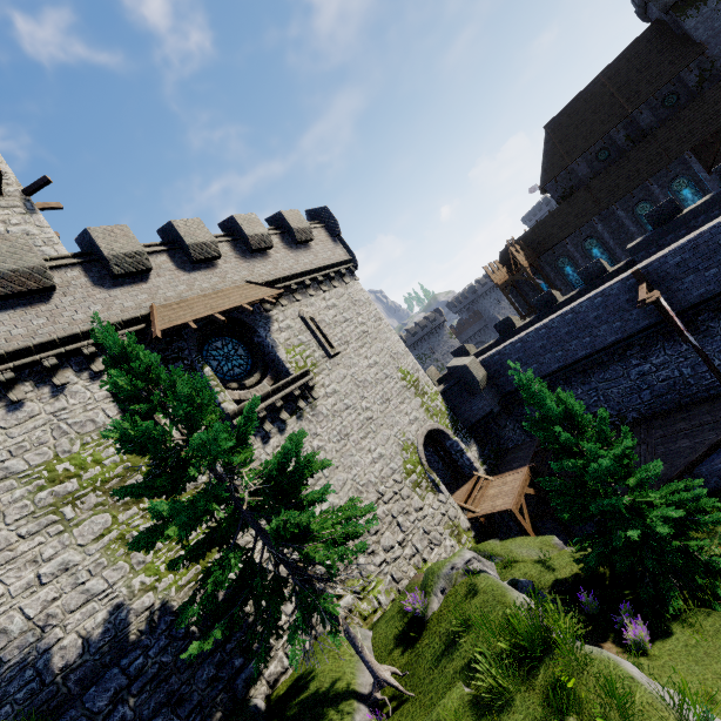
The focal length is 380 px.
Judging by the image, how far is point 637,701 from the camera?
229 inches

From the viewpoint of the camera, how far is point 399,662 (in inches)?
372

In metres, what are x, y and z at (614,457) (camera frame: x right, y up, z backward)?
(7.04, -2.69, -10.42)

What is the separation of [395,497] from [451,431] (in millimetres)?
6230

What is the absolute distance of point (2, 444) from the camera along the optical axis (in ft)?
30.8

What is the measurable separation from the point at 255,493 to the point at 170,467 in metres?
2.06

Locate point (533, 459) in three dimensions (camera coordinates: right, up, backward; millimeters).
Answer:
(8822, -5062, -19155)

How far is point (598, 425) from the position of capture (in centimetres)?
1111

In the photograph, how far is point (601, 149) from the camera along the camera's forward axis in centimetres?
3829

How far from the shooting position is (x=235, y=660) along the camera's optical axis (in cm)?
959

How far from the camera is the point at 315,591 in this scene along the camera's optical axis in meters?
8.68

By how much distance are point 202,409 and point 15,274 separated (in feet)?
24.0

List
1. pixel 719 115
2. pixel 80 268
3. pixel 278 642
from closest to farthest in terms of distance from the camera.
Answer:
1. pixel 278 642
2. pixel 80 268
3. pixel 719 115

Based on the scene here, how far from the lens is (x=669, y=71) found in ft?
110

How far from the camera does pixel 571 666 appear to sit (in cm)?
663

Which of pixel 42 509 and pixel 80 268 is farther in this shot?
pixel 80 268

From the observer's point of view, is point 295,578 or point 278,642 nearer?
point 295,578

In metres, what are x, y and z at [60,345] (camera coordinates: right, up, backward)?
(-8.76, 0.43, -10.93)

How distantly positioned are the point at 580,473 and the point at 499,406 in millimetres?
11832

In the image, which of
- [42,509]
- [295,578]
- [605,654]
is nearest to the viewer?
[605,654]

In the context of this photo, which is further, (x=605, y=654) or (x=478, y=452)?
(x=478, y=452)

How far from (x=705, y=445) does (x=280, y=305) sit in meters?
18.7

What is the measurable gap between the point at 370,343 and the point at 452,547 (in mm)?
10319
